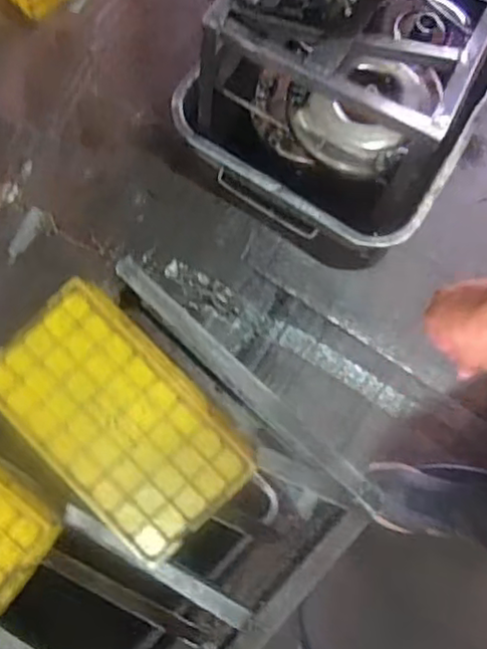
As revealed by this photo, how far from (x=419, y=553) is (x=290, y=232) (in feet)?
2.01

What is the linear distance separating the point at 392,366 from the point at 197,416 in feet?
1.79

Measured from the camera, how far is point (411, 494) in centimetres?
118.5

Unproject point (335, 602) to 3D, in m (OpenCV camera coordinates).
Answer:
(0.151, 0.468, 1.220)

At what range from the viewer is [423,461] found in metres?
1.27

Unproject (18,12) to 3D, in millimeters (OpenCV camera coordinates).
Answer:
(-477, -661, 1361)

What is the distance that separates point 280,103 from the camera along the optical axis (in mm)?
1284

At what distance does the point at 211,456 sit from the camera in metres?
0.87

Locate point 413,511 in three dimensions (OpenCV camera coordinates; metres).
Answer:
(0.278, 0.309, 1.201)

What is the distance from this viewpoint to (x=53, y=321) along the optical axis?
864 mm

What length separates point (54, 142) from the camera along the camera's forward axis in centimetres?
135.5

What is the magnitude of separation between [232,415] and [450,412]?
417 millimetres

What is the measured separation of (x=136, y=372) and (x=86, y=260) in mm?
513

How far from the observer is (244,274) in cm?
130.9

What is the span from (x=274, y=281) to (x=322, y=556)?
0.54m

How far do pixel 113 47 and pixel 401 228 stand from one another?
0.72 meters

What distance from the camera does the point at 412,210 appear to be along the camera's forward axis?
1248 mm

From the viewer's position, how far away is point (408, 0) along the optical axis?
4.250 feet
